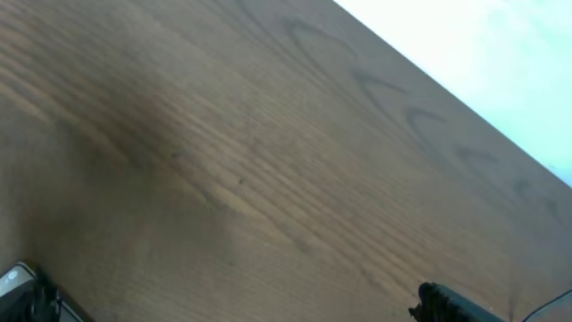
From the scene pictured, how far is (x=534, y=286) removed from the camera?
58.8 centimetres

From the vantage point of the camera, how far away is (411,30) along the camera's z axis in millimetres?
581

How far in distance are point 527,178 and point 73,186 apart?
2.242 ft

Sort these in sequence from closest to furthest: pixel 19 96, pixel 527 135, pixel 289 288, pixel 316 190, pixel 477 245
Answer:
pixel 19 96 → pixel 289 288 → pixel 316 190 → pixel 477 245 → pixel 527 135

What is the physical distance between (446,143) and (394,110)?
0.338 feet

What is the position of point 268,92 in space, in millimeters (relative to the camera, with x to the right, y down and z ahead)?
(-19, -70, 420)

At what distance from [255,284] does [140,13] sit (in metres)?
0.261

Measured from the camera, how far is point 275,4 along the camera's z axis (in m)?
0.481

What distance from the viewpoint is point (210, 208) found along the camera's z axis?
0.332m

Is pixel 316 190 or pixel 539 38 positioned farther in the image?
pixel 539 38

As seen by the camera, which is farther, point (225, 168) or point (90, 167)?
point (225, 168)

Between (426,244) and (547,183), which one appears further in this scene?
(547,183)

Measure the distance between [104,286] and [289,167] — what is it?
20.0cm

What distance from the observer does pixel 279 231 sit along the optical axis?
0.365 metres

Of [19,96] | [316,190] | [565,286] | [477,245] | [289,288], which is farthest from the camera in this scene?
[565,286]

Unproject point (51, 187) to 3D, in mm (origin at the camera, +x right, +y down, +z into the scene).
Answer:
(-160, 18, 265)

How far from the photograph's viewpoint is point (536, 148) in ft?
2.370

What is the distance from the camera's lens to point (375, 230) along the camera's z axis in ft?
1.438

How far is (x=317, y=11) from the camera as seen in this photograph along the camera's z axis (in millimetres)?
525

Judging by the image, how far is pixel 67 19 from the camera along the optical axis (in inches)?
12.49

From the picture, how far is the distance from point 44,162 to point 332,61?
13.64 inches

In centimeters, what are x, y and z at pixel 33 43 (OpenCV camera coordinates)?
(-19.2, -8.9, 29.3)

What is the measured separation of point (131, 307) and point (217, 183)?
0.120 m
